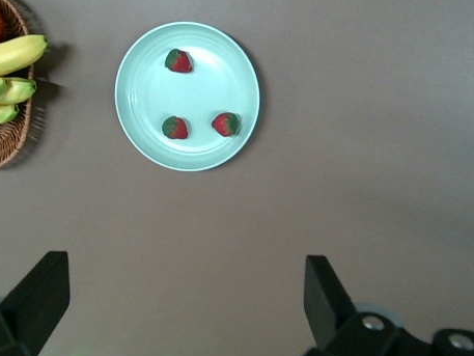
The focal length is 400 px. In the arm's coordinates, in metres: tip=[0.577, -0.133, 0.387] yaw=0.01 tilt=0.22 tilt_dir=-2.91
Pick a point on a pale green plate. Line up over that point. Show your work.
Pale green plate: at (152, 94)
Where the gripper would land: (266, 132)
Error right in the image ≈ -0.157 m
Error up in the image ≈ 0.052 m
Image right, in the arm's axes = (cos(yaw), sin(yaw)) = (cos(0.01), sin(0.01)) = (1.000, 0.010)
Image up, in the arm's axes = (-sin(yaw), cos(yaw)) = (-0.010, 1.000)
Move = error right · image right + error up · image up = -0.157 · (1.000, 0.010) + 0.052 · (-0.010, 1.000) = (-0.158, 0.050) m
Goal = tip + move = (0.577, -0.133) + (-0.158, 0.050) = (0.419, -0.083) m
Distance to move = √((-0.158)² + 0.050²) = 0.166 m
Lined up before the move (within 0.02 m)? 0.166 ≥ 0.02, so no
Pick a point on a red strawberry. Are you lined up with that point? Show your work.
Red strawberry: at (178, 61)
Where the gripper would land: (266, 132)
Error right in the image ≈ -0.109 m
Error up in the image ≈ 0.096 m
Image right, in the arm's axes = (cos(yaw), sin(yaw)) = (cos(0.01), sin(0.01)) = (1.000, 0.010)
Image up, in the arm's axes = (-sin(yaw), cos(yaw)) = (-0.010, 1.000)
Move = error right · image right + error up · image up = -0.109 · (1.000, 0.010) + 0.096 · (-0.010, 1.000) = (-0.110, 0.095) m
Goal = tip + move = (0.577, -0.133) + (-0.110, 0.095) = (0.467, -0.038) m
Distance to move = √((-0.110)² + 0.095²) = 0.145 m
Lined up (within 0.02 m)? 0.145 ≥ 0.02, so no
